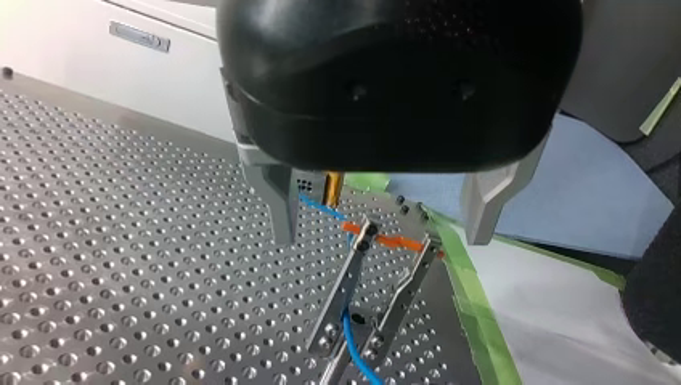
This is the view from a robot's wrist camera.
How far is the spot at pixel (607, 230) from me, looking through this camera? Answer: ~31.1 in
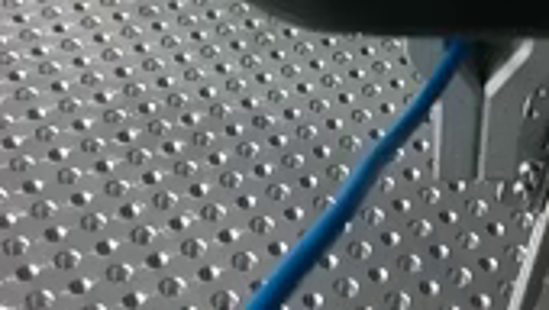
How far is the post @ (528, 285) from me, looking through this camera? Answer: ~10.9 in
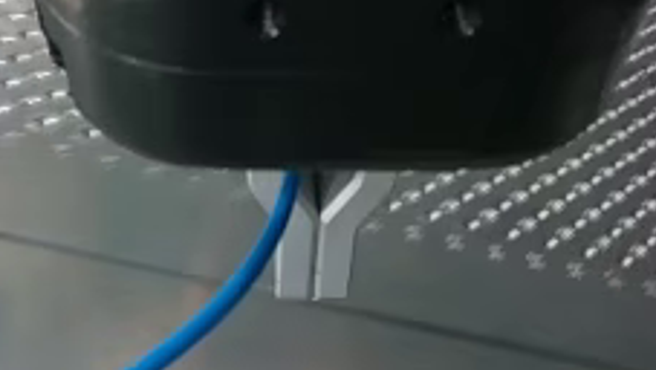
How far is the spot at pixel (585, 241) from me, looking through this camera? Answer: ~17.2 in
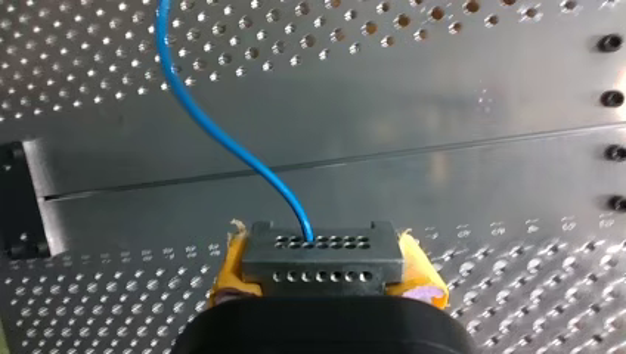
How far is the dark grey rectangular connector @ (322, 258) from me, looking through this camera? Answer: ~4.3 in
